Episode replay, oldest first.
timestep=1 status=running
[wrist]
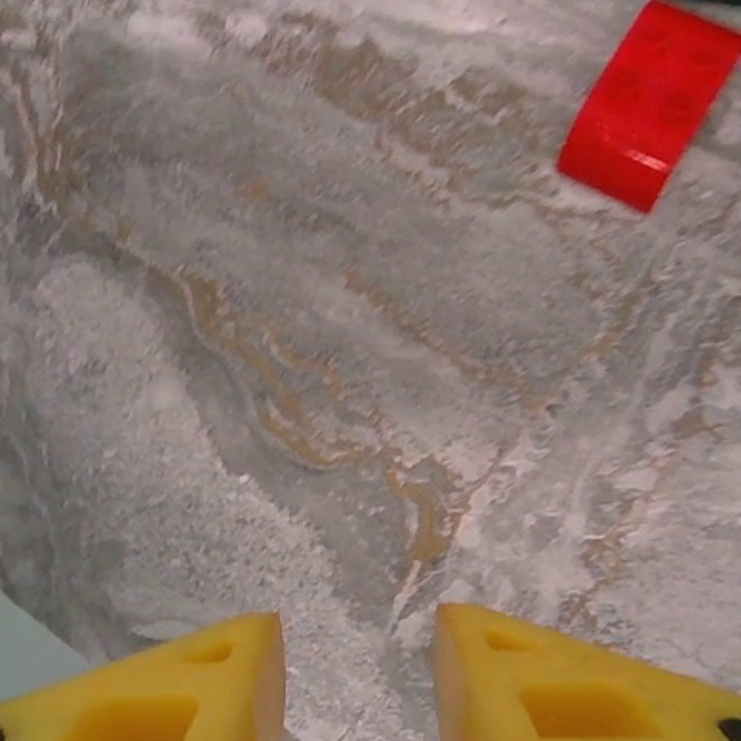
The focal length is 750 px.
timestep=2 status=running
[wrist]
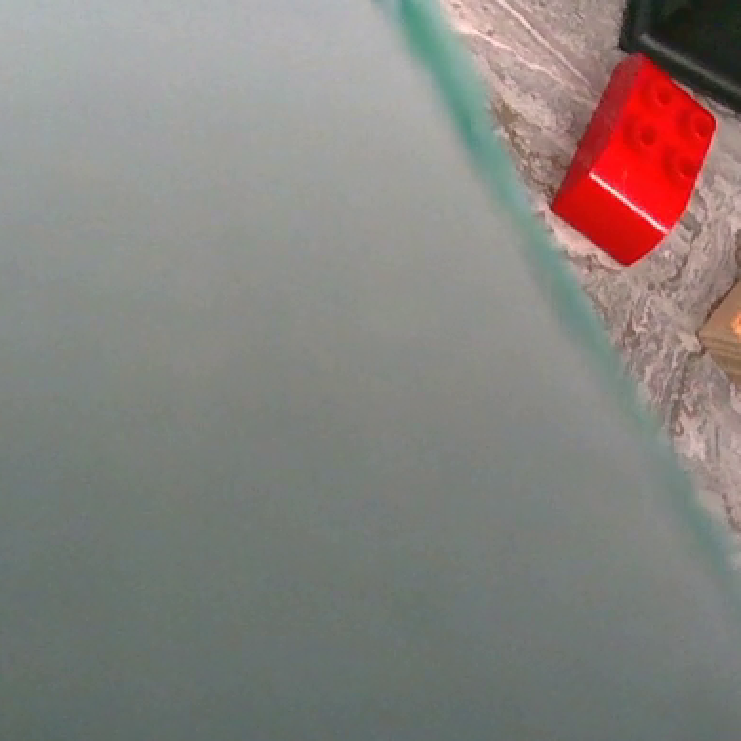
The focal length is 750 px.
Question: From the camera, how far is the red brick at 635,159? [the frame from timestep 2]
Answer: 215 millimetres

